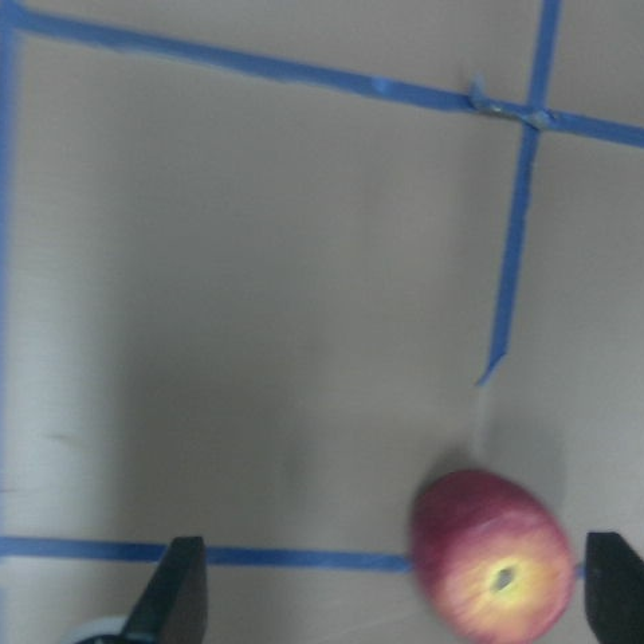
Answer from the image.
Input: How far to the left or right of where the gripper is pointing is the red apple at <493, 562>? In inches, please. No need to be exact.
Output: Right by 2 inches
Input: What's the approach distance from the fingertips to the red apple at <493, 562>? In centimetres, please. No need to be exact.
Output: Around 10 centimetres
